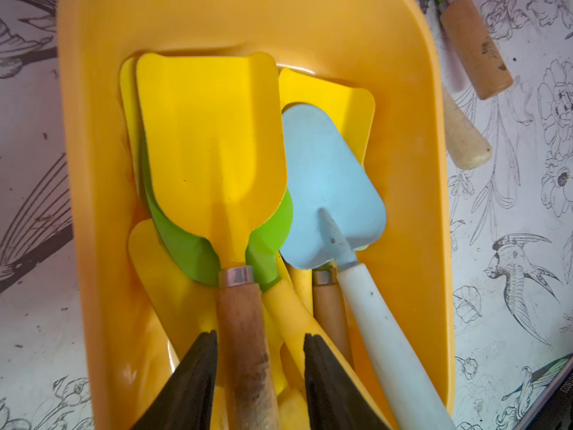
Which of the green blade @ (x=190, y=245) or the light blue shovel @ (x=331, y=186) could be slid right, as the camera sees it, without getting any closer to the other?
the light blue shovel
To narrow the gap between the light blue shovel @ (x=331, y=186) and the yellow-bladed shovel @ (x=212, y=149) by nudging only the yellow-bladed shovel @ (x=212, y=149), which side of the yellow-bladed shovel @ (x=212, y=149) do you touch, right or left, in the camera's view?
left
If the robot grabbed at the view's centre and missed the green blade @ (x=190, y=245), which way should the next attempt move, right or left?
left
